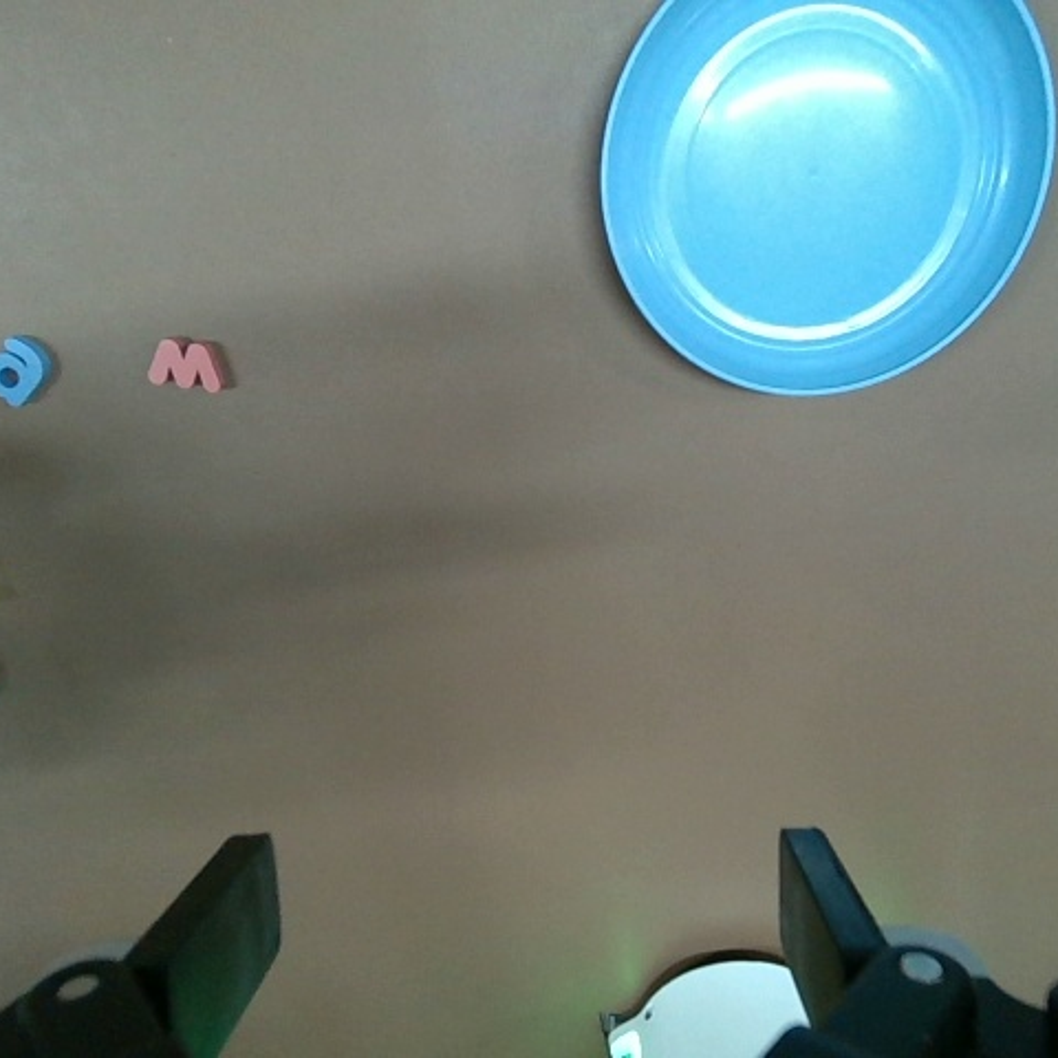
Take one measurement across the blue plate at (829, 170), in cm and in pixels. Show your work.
True span ≈ 19.3 cm
Edge pixels: (602, 197), (1043, 197)
Apparent span = 1043 - 602 = 441 px
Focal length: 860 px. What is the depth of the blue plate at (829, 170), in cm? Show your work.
Distance = focal length · true span / apparent span = 860 · 19.3 / 441 = 37.6 cm
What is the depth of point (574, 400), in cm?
43.6
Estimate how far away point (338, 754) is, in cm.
53.0
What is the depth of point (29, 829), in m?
0.56
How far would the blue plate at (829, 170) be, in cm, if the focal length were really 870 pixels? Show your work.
Distance = focal length · true span / apparent span = 870 · 19.3 / 441 = 38.1 cm
